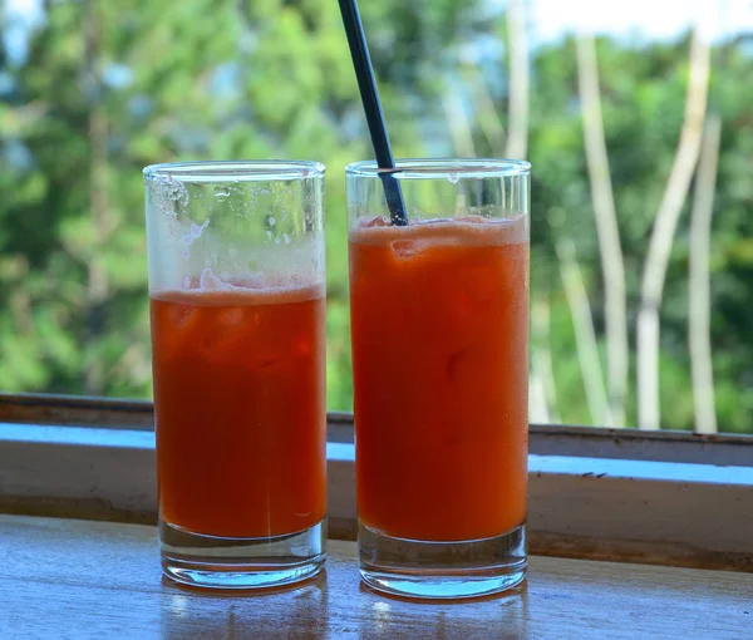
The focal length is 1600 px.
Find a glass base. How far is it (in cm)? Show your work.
Location: (442, 565)
Edges: (360, 565), (526, 565)
Apparent span = 526 − 360 = 166 px
Physical span ≈ 5.8 cm
Depth = focal length × physical span / apparent span = 1600 × 5.8 / 166 = 55.9 cm
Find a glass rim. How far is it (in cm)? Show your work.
Location: (442, 168)
Edges: (345, 170), (530, 167)
Apparent span = √((530 − 345)² + (170 − 167)²) = 185 px
Physical span ≈ 6.4 cm
Depth = focal length × physical span / apparent span = 1600 × 6.4 / 185 = 55.4 cm
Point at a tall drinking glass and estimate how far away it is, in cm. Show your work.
Location: (441, 374)
Edges: (441, 596), (444, 160)
Apparent span = √((444 − 441)² + (596 − 160)²) = 436 px
Physical span ≈ 15.1 cm
Depth = focal length × physical span / apparent span = 1600 × 15.1 / 436 = 55.4 cm
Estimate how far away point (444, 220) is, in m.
0.55
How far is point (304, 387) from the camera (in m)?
0.57
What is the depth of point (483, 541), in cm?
55.7
